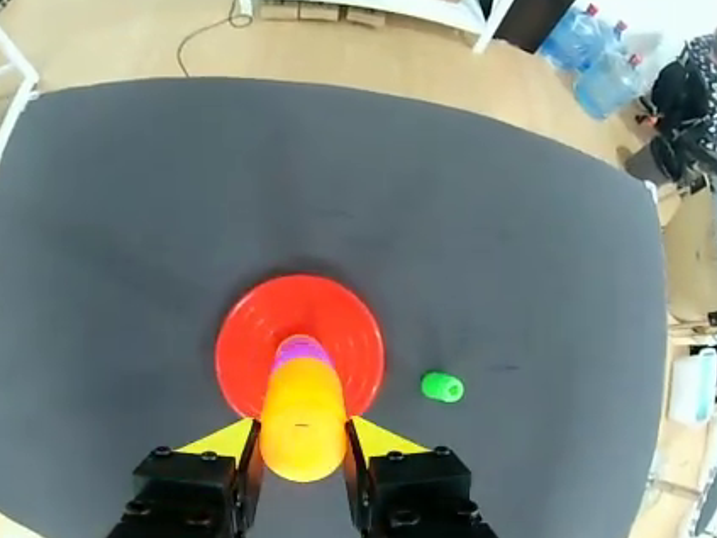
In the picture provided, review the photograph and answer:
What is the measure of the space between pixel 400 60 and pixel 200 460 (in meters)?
1.575

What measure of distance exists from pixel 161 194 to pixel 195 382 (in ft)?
0.721

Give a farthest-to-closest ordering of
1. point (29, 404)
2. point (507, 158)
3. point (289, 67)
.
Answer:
point (289, 67)
point (507, 158)
point (29, 404)

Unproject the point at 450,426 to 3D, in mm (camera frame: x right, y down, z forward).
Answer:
(108, 176, 372)

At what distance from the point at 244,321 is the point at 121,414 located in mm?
187

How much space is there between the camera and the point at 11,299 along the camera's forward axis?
0.302 meters

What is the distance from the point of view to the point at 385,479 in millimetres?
72

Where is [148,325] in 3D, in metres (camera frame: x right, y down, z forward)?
(-0.226, 0.059, 0.337)

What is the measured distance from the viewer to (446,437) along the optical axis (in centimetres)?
36.8

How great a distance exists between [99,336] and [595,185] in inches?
28.90

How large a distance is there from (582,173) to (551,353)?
29.1cm

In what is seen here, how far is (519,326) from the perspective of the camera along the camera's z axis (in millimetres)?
410

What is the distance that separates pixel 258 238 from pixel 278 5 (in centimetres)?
148.1

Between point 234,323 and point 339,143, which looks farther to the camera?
point 339,143

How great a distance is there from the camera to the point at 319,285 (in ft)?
1.170

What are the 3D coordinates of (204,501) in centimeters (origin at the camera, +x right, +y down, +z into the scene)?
(-3.2, 5.1, 6.1)

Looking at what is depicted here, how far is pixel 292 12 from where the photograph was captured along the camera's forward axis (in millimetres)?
1279

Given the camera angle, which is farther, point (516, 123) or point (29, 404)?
point (516, 123)

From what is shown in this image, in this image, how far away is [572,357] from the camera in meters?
0.416

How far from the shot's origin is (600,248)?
0.461m

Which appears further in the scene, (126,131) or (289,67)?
(289,67)

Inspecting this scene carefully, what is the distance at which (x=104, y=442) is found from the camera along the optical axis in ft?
0.979

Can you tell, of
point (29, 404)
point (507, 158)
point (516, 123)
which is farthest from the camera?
point (516, 123)
